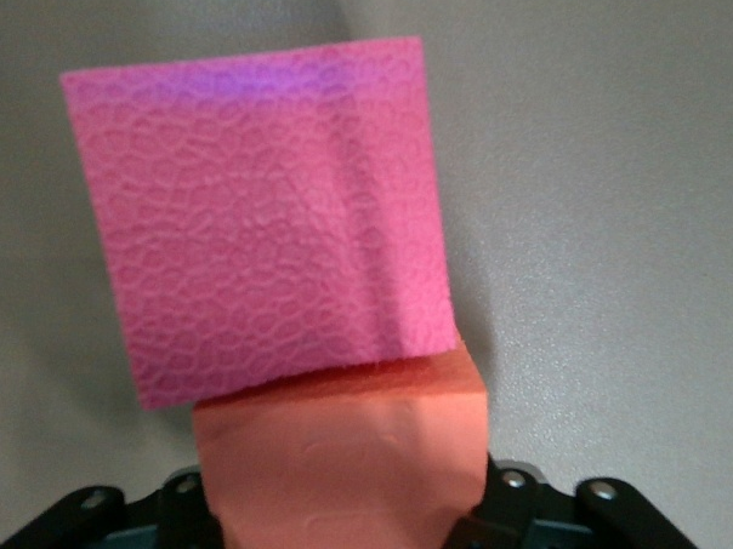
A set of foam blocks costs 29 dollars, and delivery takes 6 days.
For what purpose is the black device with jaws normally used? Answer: It is normally used for grasping and holding objects.
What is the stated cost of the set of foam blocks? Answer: The set of foam blocks costs 29 dollars.
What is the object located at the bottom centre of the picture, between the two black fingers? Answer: It is an orange block that appears to be made of foam.
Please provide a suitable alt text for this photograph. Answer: A robotic gripper holds an orange block beneath a textured pink block, above a plain grey surface.
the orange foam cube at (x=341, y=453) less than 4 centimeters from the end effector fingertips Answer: No
